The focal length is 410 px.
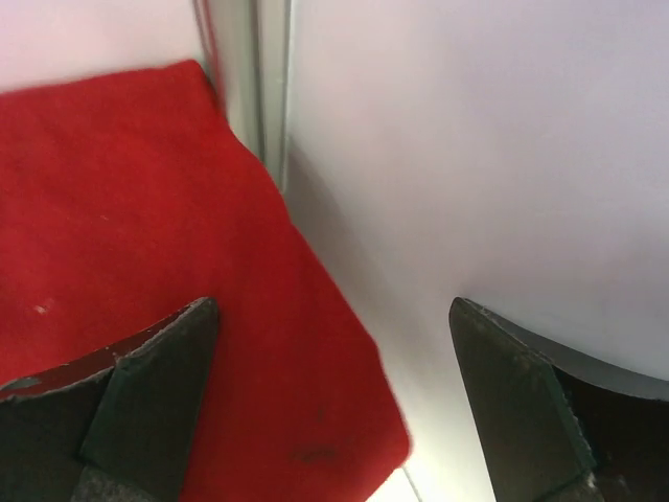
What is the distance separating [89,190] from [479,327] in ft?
0.490

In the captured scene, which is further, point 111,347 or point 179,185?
point 179,185

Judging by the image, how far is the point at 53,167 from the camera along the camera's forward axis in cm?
15.5

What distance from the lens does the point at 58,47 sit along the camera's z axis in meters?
0.151

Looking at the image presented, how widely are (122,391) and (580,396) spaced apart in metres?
0.088

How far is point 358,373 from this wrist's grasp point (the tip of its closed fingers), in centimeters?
2.8

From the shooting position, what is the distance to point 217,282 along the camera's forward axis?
155 mm

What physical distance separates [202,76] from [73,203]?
0.079 meters

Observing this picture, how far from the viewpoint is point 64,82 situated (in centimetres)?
16.3

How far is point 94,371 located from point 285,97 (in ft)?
0.425

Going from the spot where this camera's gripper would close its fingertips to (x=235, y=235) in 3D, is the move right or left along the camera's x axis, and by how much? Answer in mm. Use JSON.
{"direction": "left", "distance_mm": 39}

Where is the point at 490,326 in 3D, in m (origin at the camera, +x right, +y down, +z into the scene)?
(0.042, 0.020, 0.112)

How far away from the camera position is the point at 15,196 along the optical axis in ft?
0.487

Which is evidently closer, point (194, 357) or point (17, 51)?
point (194, 357)

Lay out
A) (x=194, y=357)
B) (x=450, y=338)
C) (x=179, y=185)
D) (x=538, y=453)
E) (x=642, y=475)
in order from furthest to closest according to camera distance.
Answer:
(x=179, y=185) → (x=450, y=338) → (x=194, y=357) → (x=538, y=453) → (x=642, y=475)

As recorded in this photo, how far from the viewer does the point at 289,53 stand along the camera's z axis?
0.489ft

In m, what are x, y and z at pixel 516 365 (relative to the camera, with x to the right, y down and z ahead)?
(0.042, 0.026, 0.096)

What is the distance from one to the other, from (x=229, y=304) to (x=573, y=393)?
11.5 centimetres

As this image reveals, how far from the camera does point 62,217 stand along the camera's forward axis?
15.0cm

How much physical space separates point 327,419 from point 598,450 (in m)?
0.097

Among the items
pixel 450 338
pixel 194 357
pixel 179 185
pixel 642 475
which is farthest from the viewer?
pixel 179 185

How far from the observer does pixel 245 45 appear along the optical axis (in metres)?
0.156

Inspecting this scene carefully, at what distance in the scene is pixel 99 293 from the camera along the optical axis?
0.468 ft

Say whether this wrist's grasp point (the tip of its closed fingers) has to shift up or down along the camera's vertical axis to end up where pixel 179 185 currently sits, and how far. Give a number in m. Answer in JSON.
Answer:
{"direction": "up", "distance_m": 0.048}

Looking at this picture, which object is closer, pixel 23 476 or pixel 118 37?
pixel 23 476

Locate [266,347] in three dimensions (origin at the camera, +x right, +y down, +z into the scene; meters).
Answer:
(-0.027, 0.034, 0.151)

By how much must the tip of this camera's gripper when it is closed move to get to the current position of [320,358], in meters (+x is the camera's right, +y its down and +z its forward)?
(-0.005, 0.019, 0.006)
